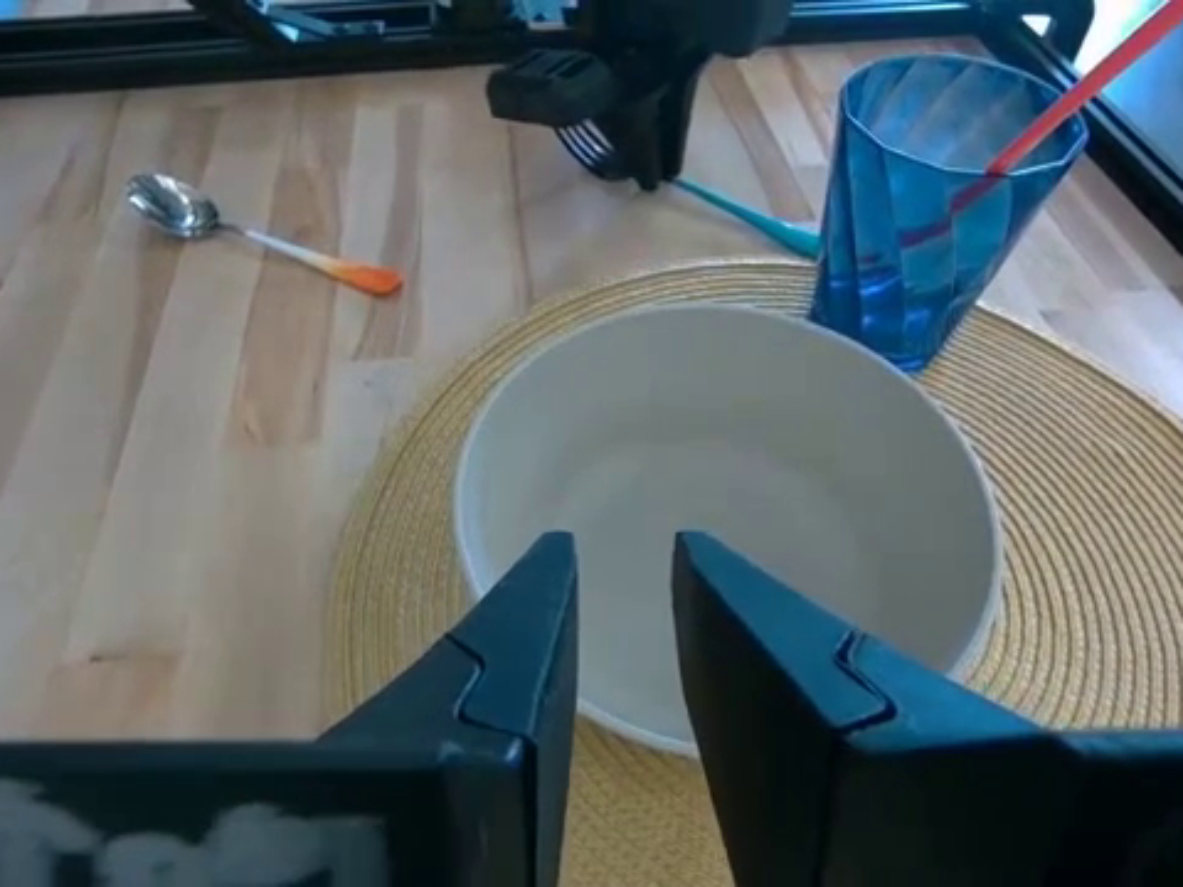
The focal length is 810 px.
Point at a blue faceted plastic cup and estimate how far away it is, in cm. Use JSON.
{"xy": [935, 203], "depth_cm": 29.2}
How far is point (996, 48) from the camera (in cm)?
56.1
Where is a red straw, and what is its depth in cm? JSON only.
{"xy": [1083, 89], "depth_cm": 22.5}
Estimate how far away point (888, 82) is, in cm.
32.6
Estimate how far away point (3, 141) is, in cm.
50.4
